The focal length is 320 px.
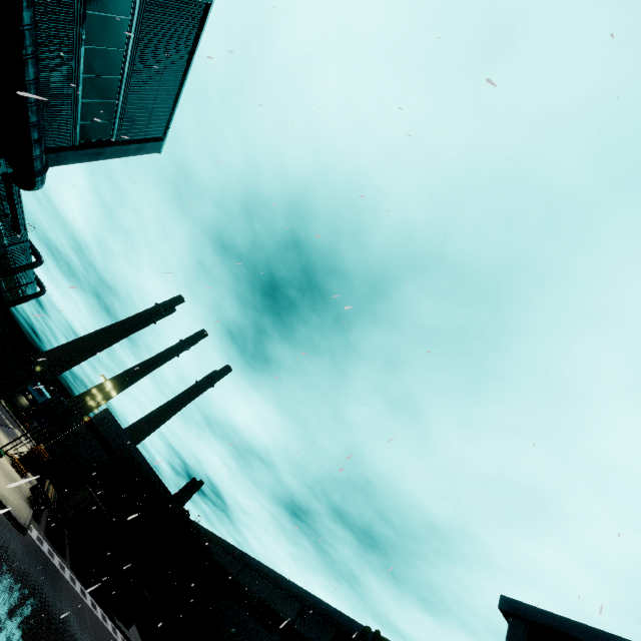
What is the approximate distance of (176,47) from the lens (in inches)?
492

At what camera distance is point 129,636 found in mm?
28391

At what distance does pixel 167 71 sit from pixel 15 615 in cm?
2418

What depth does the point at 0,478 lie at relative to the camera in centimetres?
2650

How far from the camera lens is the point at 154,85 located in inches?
532

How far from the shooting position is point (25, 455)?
37.0 meters

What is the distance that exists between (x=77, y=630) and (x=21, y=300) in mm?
60098

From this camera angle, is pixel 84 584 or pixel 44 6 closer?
pixel 44 6

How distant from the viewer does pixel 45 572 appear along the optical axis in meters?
21.4

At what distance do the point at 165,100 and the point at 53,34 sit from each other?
516 cm

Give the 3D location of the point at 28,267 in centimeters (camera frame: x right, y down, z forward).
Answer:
(-4509, -812, 4950)

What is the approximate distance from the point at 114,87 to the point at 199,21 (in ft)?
13.7

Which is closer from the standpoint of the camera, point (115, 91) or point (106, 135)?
point (115, 91)

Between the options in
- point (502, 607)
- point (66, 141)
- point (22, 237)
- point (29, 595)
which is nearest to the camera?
point (66, 141)

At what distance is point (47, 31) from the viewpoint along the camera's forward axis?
31.4 feet

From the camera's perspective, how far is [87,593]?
2722cm

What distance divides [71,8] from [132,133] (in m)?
6.14

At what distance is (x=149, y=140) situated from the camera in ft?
53.1

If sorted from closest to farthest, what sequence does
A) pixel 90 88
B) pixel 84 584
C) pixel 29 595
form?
pixel 90 88, pixel 29 595, pixel 84 584

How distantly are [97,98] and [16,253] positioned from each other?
50323 millimetres

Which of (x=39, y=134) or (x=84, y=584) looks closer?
(x=39, y=134)

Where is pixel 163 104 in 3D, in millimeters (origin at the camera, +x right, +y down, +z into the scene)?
(-7217, -9938, 14758)

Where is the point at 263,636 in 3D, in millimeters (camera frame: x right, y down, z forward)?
(-4533, 25311, 25672)
